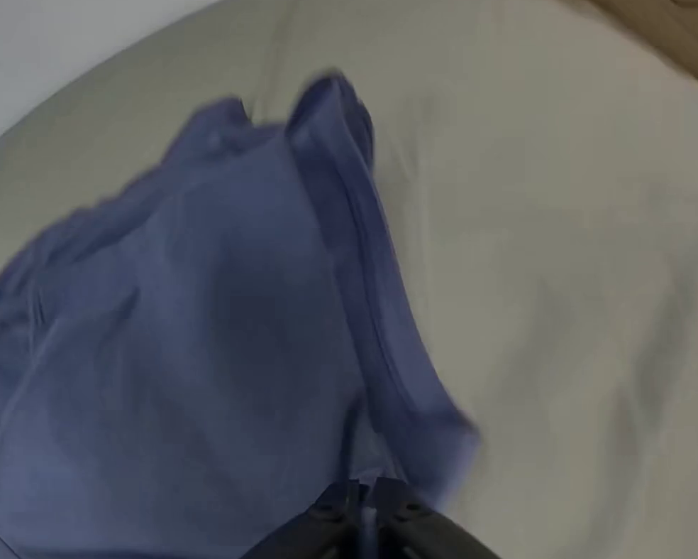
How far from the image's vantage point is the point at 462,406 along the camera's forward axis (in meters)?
0.144

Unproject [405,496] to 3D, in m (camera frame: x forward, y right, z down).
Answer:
(0.089, 0.014, 0.053)

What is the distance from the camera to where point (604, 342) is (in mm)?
142

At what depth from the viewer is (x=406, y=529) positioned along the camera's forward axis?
0.074 m

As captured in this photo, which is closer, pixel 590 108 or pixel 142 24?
pixel 590 108

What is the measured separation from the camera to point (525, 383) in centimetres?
14.3

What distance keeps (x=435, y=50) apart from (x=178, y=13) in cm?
48.4

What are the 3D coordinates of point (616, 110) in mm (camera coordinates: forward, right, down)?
(211, 172, -115)

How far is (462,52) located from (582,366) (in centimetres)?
24.8

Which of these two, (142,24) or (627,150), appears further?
(142,24)

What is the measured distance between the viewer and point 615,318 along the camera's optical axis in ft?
0.480

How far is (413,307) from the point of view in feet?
0.561

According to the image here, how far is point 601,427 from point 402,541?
0.334ft

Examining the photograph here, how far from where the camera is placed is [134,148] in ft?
1.017

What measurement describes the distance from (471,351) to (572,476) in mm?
63

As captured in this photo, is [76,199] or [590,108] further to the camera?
[76,199]

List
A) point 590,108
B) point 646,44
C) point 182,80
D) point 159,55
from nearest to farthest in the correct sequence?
point 590,108 → point 646,44 → point 182,80 → point 159,55

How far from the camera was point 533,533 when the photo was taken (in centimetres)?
11.3

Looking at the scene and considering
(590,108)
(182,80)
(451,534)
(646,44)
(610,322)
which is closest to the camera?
(451,534)

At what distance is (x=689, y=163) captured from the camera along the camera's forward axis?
17.9cm

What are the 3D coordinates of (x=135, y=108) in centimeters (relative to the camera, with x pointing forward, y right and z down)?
(36.0, -22.1, -18.1)

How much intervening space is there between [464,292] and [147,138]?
0.976 ft

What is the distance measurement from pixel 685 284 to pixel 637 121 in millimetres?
123
